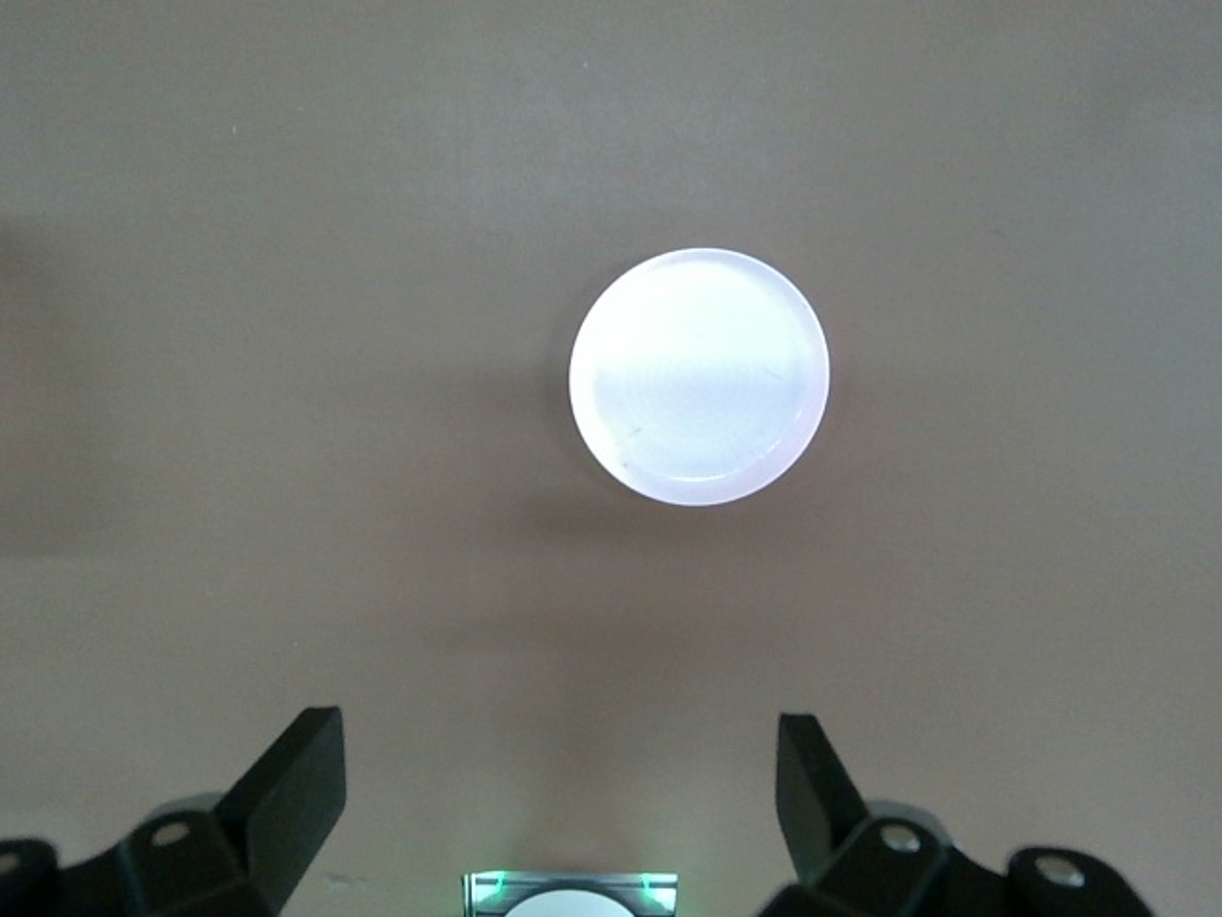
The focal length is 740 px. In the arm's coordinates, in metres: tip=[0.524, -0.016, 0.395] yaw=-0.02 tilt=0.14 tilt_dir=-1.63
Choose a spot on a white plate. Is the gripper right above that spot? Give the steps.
White plate: at (697, 371)
Going straight down, the gripper lands at: (597, 409)
Offset right in the picture: about 0.074 m
Offset up in the picture: about 0.025 m
Picture right, in the arm's axes = (cos(yaw), sin(yaw)) = (cos(-0.02), sin(-0.02)) = (1.000, -0.020)
Picture up, in the arm's axes = (-sin(yaw), cos(yaw)) = (0.020, 1.000)
Move = offset right * picture right + offset up * picture up = 0.074 * (1.000, -0.020) + 0.025 * (0.020, 1.000) = (0.074, 0.024) m
Target = tip + move = (0.524, -0.016) + (0.074, 0.024) = (0.598, 0.008) m
Length of the move = sqrt(0.074^2 + 0.024^2) = 0.078 m
Lined up (within 0.02 m)? 0.078 >= 0.02, so no
